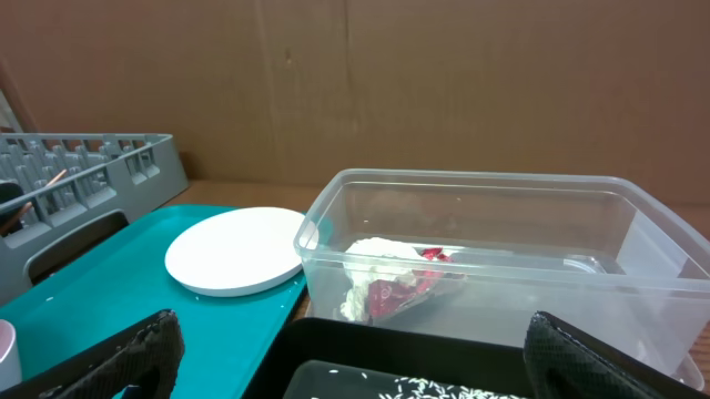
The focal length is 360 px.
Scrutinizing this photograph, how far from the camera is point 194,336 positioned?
34.2 centimetres

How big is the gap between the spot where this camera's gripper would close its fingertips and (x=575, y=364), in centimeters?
5.1

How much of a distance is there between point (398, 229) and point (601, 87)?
350 millimetres

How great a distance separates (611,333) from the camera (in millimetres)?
261

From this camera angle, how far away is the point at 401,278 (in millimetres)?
275

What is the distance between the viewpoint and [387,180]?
1.417ft

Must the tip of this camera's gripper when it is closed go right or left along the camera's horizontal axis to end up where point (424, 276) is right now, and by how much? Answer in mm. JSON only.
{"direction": "right", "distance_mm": 55}

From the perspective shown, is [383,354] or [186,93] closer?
[383,354]

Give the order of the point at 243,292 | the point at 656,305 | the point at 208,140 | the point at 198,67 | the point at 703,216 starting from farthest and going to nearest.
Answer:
the point at 208,140, the point at 198,67, the point at 703,216, the point at 243,292, the point at 656,305

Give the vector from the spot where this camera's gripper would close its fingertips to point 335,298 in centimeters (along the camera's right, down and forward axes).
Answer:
(-1.4, 5.1, 21.0)

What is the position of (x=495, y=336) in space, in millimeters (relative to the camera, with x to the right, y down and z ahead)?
(112, 108, 278)

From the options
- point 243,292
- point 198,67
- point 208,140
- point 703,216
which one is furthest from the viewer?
point 208,140

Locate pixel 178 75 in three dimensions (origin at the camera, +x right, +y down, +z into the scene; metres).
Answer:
(-0.315, -0.222, 0.648)

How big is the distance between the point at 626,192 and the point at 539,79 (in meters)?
0.224

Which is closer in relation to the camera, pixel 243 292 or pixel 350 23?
pixel 243 292

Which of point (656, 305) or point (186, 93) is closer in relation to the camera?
point (656, 305)

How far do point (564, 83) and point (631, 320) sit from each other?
0.369 meters

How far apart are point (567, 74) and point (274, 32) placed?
0.440m

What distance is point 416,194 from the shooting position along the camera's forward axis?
0.433 meters

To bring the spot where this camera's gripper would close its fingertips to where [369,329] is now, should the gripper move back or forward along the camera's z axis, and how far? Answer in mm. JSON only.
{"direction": "forward", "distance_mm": 191}

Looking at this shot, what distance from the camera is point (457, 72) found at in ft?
1.749

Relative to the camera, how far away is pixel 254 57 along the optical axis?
59.7 cm

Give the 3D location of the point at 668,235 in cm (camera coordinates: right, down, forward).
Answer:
(26.2, 3.1, 29.5)

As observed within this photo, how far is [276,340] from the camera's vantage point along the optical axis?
28.4 centimetres

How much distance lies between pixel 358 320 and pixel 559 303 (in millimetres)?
155

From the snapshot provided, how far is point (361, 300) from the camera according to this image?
297mm

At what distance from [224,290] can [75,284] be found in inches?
7.92
